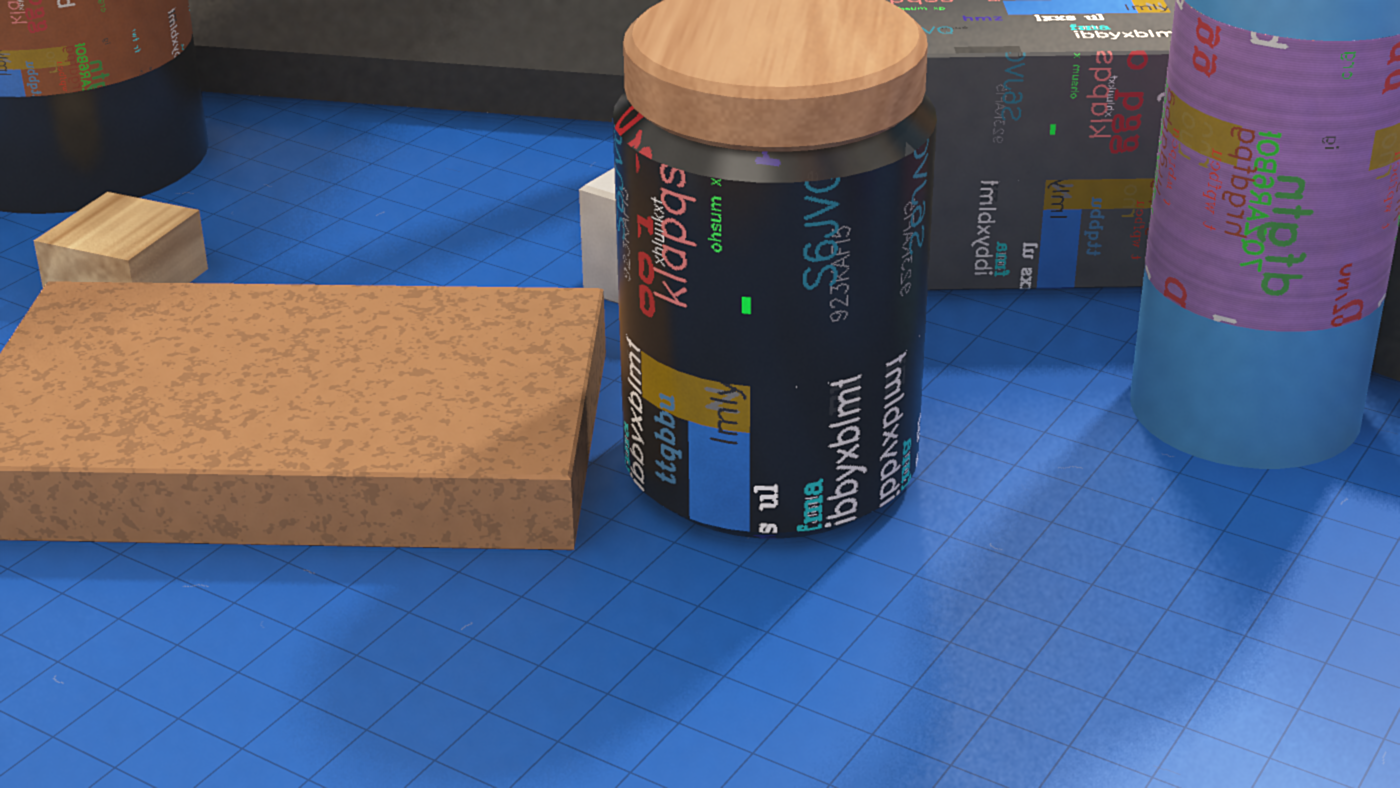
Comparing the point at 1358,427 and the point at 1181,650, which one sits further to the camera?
the point at 1358,427

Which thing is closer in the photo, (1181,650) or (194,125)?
(1181,650)

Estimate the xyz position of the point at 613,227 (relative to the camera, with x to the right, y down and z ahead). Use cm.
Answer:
(-2.5, -4.7, 58.8)

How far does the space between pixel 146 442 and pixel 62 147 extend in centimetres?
18.3

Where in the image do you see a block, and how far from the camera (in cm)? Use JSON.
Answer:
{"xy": [124, 243], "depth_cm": 59.4}

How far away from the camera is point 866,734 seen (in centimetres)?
43.9

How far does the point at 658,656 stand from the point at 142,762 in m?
0.113

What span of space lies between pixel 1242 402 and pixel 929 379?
0.087m

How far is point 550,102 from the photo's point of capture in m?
0.709

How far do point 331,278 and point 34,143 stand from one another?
0.360 ft

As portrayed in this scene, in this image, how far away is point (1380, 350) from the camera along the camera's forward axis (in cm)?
55.7

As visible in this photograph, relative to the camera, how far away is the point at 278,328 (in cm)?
54.7

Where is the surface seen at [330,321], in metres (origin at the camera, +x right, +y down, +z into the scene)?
(-0.098, -0.019, 0.550)

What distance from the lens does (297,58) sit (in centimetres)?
71.9

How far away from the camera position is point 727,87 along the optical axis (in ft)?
1.444

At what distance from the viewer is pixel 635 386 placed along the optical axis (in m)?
0.495

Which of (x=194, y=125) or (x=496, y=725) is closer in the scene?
(x=496, y=725)

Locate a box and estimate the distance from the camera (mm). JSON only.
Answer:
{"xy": [300, 415], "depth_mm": 510}

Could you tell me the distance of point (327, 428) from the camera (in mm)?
504
